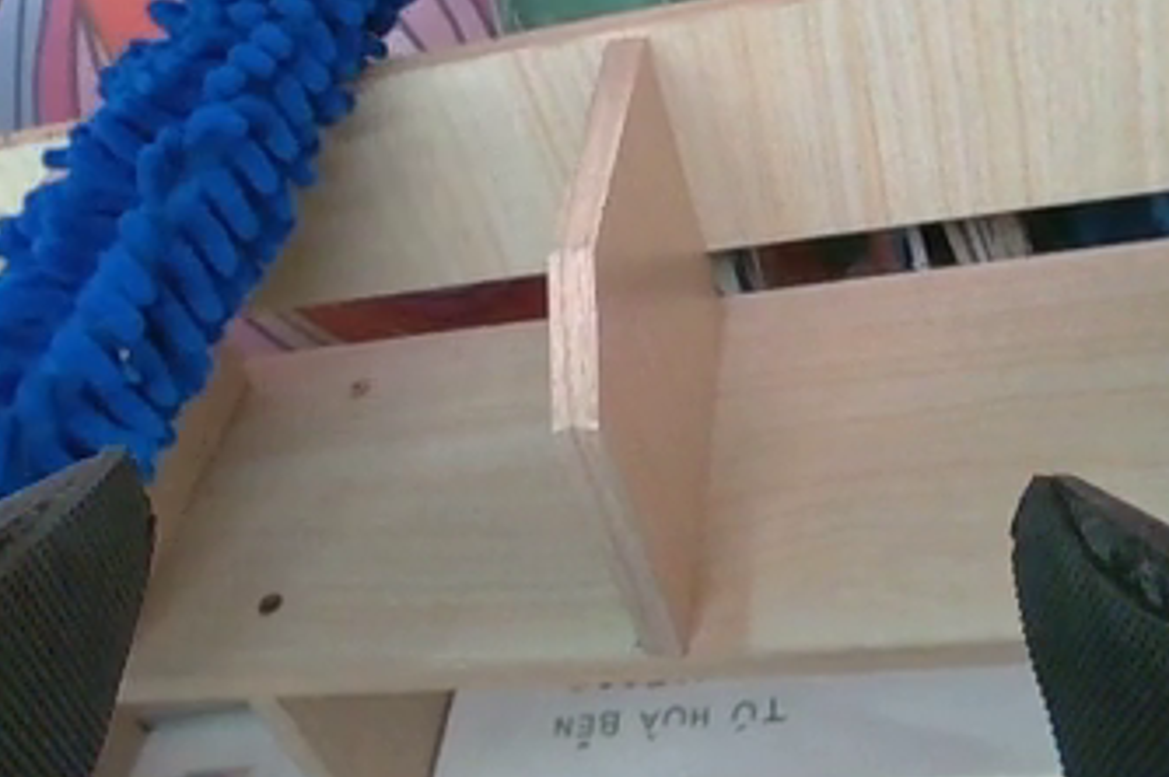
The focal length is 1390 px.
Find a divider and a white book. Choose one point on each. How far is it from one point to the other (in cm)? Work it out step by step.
Divider: pixel (635, 281), depth ≈ 36.0 cm
White book: pixel (586, 754), depth ≈ 48.8 cm
Offset in the image plane ≈ 16.2 cm
Depth offset = 48.8 − 36.0 = 12.8 cm
Straight-line distance = √(offset in the image plane² + depth offset²) = √(16.2² + 12.8²) = 20.6 cm
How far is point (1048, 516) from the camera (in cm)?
14.2
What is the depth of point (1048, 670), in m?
0.141
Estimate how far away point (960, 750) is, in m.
0.445
